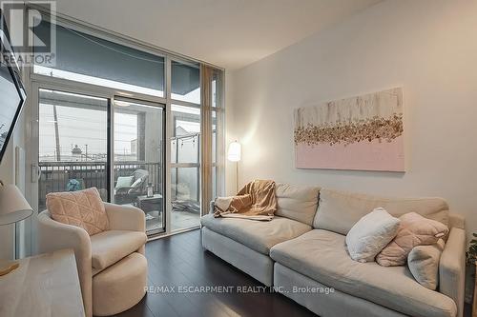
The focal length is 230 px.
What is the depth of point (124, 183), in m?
3.182
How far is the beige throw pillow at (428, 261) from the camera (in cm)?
137.5
